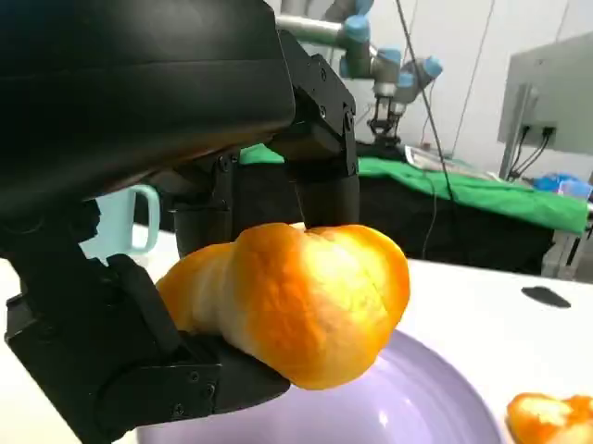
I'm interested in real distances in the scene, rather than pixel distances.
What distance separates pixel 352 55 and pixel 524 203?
66.7cm

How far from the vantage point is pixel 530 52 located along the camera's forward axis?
1.275 metres

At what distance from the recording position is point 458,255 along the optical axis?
79.7 centimetres

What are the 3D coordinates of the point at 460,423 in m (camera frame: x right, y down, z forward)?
(0.096, 0.122, 0.220)

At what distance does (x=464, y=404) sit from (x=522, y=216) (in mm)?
646

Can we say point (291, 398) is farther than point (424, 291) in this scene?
No

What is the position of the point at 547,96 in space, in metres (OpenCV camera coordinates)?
(0.819, -0.426, 1.203)

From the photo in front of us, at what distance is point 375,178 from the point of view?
0.773 meters

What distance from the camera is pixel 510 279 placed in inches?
20.74

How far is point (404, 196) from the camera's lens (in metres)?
0.773

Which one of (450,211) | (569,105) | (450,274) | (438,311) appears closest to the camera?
(438,311)

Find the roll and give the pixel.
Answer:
(296, 300)

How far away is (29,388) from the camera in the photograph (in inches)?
8.39

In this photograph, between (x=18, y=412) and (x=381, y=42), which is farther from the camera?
(x=381, y=42)

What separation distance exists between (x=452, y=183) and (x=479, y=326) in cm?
48.7

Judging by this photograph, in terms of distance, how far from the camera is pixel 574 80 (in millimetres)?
1102

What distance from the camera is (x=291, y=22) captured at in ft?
3.719

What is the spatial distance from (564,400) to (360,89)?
1.776 m
